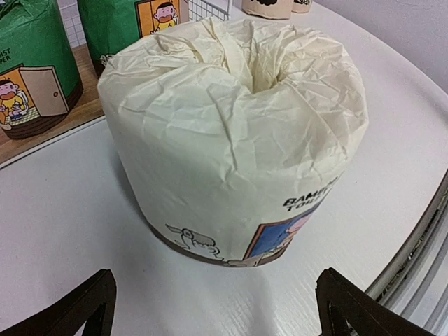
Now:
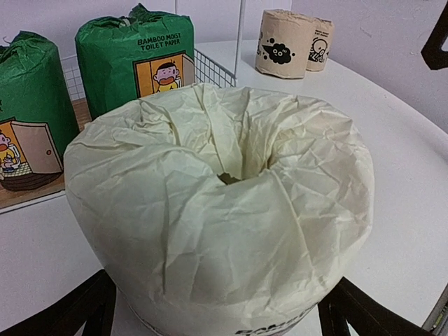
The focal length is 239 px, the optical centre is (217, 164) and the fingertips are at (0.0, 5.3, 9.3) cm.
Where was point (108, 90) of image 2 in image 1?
[111, 31]
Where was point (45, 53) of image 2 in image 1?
[48, 1]
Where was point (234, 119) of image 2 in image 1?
[243, 46]
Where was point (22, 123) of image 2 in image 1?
[30, 68]
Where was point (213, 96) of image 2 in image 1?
[221, 28]
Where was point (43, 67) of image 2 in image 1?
[48, 14]
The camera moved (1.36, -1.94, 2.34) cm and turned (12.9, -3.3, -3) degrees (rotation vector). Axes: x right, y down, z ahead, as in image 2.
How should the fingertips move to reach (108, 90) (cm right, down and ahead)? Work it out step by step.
In image 1: (111, 31)
Lens distortion: too large to triangulate
Depth ~ 18.3 cm
Right of the camera ~ -9.4 cm
Down from the camera ~ -6.3 cm
From the fingertips = (right, down, depth) - fingertips = (-9.4, -6.3, 18.3) - (0.0, 5.3, 9.3) = (-9.4, -11.6, 9.0) cm
Would the fingertips close on that exact spot? no
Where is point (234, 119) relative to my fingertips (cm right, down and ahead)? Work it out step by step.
In image 1: (243, 46)
Lens distortion: too large to triangulate
Depth ~ 9.9 cm
Right of the camera = (x - centre x) * depth / focal length = (234 - 217) * 9.9 / 239 = 0.7 cm
Down from the camera = (y - centre y) * depth / focal length = (119 - 164) * 9.9 / 239 = -1.9 cm
From the fingertips = (right, down, depth) - fingertips = (0.7, -1.9, 9.9) - (0.0, 5.3, 9.3) = (0.7, -7.2, 0.6) cm
Would the fingertips close on that exact spot? no
